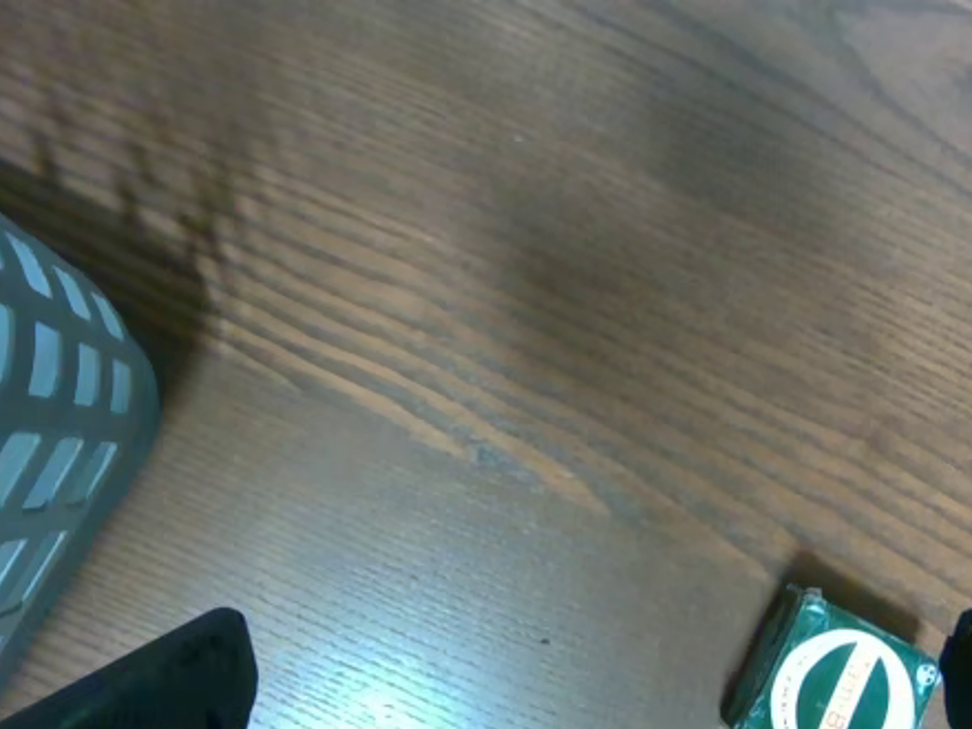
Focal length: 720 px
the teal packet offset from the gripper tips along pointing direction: 4.8 in
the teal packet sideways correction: right by 3.6 in
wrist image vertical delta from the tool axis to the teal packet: down by 5.6 in
